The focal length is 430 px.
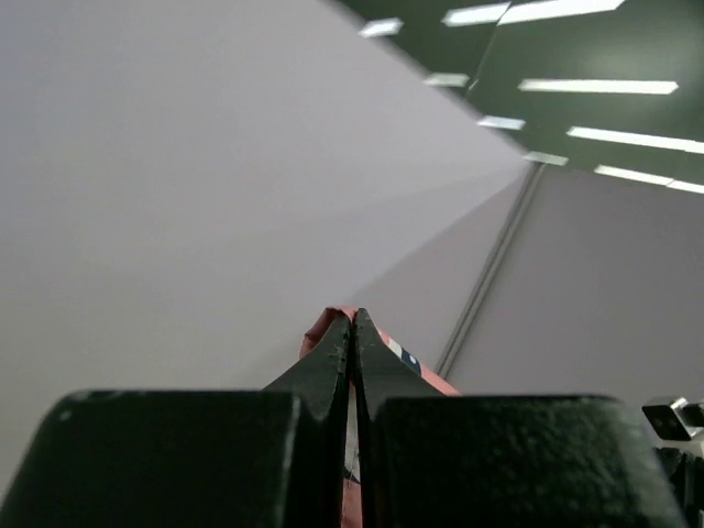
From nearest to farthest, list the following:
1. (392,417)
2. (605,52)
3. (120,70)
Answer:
(392,417)
(120,70)
(605,52)

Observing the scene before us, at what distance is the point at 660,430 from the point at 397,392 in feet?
1.726

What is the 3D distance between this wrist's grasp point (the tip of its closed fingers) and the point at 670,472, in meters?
0.455

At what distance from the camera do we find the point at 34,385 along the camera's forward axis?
0.612 metres

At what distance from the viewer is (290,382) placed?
0.285ft

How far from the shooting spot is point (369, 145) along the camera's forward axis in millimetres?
754

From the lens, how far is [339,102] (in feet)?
2.286

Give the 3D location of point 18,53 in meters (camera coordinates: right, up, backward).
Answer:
(-0.374, 0.244, -0.481)

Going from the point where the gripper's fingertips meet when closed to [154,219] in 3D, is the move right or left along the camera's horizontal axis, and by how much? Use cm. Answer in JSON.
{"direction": "left", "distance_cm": 28.0}

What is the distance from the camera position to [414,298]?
96.0cm

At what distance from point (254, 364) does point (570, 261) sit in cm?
70.9

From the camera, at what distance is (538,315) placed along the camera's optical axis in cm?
96.4

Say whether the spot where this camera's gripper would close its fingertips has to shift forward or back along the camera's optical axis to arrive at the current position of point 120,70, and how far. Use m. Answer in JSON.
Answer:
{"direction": "forward", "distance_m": 0.383}

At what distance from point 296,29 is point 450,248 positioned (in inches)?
21.54

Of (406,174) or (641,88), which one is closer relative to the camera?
(406,174)

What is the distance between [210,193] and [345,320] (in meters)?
0.566

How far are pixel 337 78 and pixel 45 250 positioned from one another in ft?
1.591

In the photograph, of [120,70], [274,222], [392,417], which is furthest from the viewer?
[274,222]

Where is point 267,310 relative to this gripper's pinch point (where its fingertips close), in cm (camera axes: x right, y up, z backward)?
(-14.6, -5.7, -62.1)

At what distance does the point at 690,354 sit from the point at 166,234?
0.896 m

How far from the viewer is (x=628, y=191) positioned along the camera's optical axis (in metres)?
0.878

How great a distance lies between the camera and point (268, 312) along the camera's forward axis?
0.773 meters

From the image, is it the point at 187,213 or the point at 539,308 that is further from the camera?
the point at 539,308

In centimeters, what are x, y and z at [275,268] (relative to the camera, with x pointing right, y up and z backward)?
(-13.0, 0.0, -74.6)

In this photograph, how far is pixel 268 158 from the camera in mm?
669

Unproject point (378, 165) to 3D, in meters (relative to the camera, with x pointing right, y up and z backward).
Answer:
(0.052, 0.189, -0.780)
